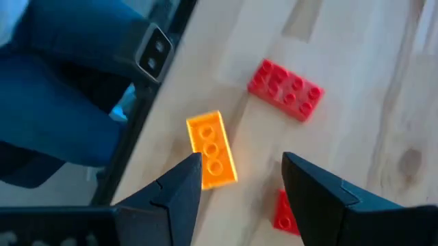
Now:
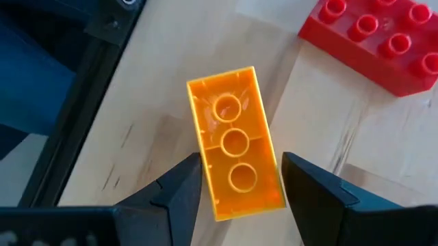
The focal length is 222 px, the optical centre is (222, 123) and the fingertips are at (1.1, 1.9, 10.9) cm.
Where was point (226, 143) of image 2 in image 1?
[207, 150]
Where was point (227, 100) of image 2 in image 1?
[207, 128]
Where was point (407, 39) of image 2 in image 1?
[294, 96]
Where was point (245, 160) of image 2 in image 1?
[216, 159]
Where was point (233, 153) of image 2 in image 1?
[211, 155]
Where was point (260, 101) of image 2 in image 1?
[223, 129]
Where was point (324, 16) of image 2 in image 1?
[254, 85]
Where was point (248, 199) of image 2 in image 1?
[218, 178]
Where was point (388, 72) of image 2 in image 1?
[291, 111]
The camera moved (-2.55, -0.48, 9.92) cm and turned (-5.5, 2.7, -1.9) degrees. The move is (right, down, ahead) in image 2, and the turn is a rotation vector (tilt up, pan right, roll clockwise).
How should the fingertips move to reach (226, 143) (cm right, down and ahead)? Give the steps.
Match in image 1: (207, 150)
Lens distortion: small
Without the rotation = (207, 150) rotated by (5.5, -2.7, 1.9) degrees = (196, 128)
Disparity in x = 196 - 226 = -30 px
Pixels from centre = 196 - 222 = -26 px
Depth = (focal length · move right - pixels from centre · move ahead) / disparity = (222 · (-2.55) - (-26) · 9.92) / (-30) = (-566.1 - (-257.92)) / (-30) = -308.18 / (-30) = 10.3 cm
Right of the camera = (x - centre x) · depth / focal length = (226 - 222) · 10.3 / 222 = 0.2 cm
Down from the camera = (y - centre y) · depth / focal length = (143 - 123) · 10.3 / 222 = 0.9 cm
Offset = (right, down, depth) - fingertips = (0.2, 0.9, 10.3) - (1.1, 1.9, 10.9) = (-0.9, -1.0, -0.6) cm
Between the fingers? maybe
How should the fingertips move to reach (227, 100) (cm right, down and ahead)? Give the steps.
Match in image 1: (207, 128)
Lens distortion: small
Without the rotation = (207, 128) rotated by (5.5, -2.7, 1.9) degrees = (197, 106)
Disparity in x = 197 - 227 = -30 px
Pixels from centre = 197 - 222 = -25 px
Depth = (focal length · move right - pixels from centre · move ahead) / disparity = (222 · (-2.55) - (-25) · 9.92) / (-30) = (-566.1 - (-248)) / (-30) = -318.1 / (-30) = 10.6 cm
Right of the camera = (x - centre x) · depth / focal length = (227 - 222) · 10.6 / 222 = 0.2 cm
Down from the camera = (y - centre y) · depth / focal length = (100 - 123) · 10.6 / 222 = -1.1 cm
Offset = (right, down, depth) - fingertips = (0.2, -1.1, 10.6) - (1.1, 1.9, 10.9) = (-0.9, -3.0, -0.3) cm
Between the fingers? no
